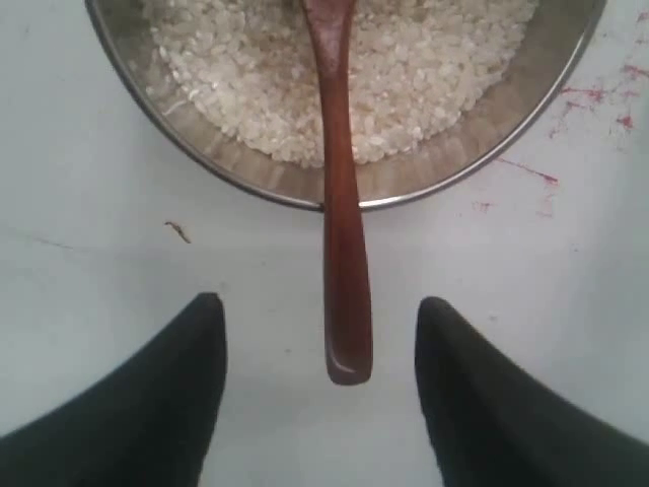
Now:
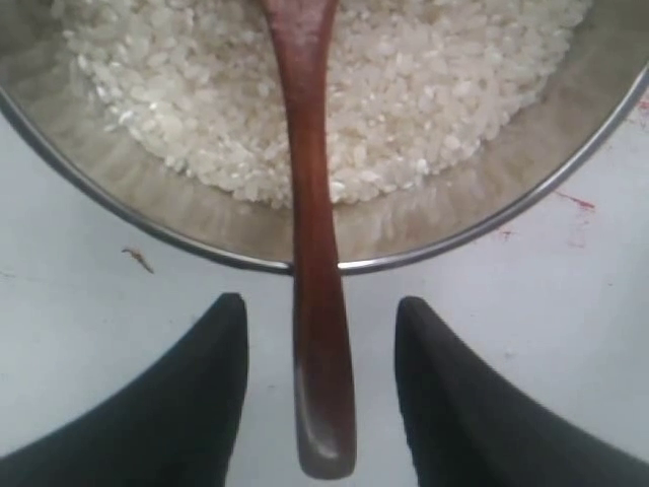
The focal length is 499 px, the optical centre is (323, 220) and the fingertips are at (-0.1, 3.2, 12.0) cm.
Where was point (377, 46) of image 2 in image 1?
[381, 39]
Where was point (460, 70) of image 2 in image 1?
[444, 56]
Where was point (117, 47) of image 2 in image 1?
[189, 40]
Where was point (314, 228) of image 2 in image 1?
[341, 169]
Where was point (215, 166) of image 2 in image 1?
[259, 133]
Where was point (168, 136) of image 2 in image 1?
[225, 109]
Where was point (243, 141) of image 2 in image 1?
[280, 113]
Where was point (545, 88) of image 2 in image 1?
[507, 69]
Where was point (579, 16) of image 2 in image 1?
[530, 13]
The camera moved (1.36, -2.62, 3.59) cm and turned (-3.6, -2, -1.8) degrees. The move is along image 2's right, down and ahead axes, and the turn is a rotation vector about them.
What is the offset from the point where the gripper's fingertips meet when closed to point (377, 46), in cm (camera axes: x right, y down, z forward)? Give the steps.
Same point in image 1: (381, 39)
Lens distortion: small
Without the rotation = (381, 39) rotated by (3.6, 2, 1.8) degrees = (407, 4)
Disparity in y = 4 - 46 = -42 px
Pixels from centre = 4 - 220 = -216 px
Depth = (focal length × move down - pixels from centre × move ahead) / disparity = (499 × (-2.62) - (-216) × 3.59) / (-42) = (-1307.38 - (-775.44)) / (-42) = -531.94 / (-42) = 12.7 cm
Right of the camera = (x - centre x) × depth / focal length = (377 - 323) × 12.7 / 499 = 1.4 cm
Down from the camera = (y - centre y) × depth / focal length = (46 - 220) × 12.7 / 499 = -4.4 cm
From the fingertips = (right, down, depth) - fingertips = (1.4, -4.4, 12.7) - (-0.1, 3.2, 12.0) = (1.5, -7.6, 0.7) cm
Between the fingers? no
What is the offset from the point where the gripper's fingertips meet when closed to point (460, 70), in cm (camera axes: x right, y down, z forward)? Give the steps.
Same point in image 1: (444, 56)
Lens distortion: small
Without the rotation = (444, 56) rotated by (3.6, 2, 1.8) degrees = (471, 23)
Disparity in y = 23 - 70 = -47 px
Pixels from centre = 23 - 220 = -197 px
Depth = (focal length × move down - pixels from centre × move ahead) / disparity = (499 × (-2.62) - (-197) × 3.59) / (-47) = (-1307.38 - (-707.23)) / (-47) = -600.15 / (-47) = 12.8 cm
Right of the camera = (x - centre x) × depth / focal length = (460 - 323) × 12.8 / 499 = 3.5 cm
Down from the camera = (y - centre y) × depth / focal length = (70 - 220) × 12.8 / 499 = -3.8 cm
From the fingertips = (right, down, depth) - fingertips = (3.5, -3.8, 12.8) - (-0.1, 3.2, 12.0) = (3.6, -7.0, 0.8) cm
Between the fingers? no
